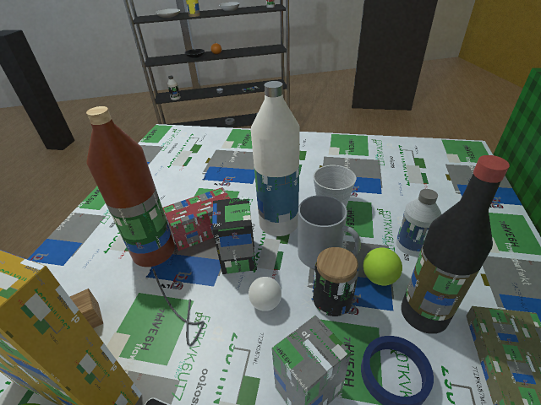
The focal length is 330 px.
Input: Going by depth from the camera, is the bottle at pixel x=418, y=222 the nearer one relative to the cup at pixel x=335, y=181?
Output: yes
Input: is the surface at x=217, y=242 more distant from the lens than the surface at x=367, y=214
Output: no
Input: For my depth test, please say which of the surface at x=502, y=347 and the surface at x=193, y=201 is the farther object. Reply in plain English.
Output: Farther: the surface at x=193, y=201
Input: Give the depth of the surface at x=221, y=234 relative to the camera. Round it. Reply in plain English.
Output: I'd say 23 inches.
Input: The surface at x=388, y=399 closer than the surface at x=102, y=250?
Output: yes
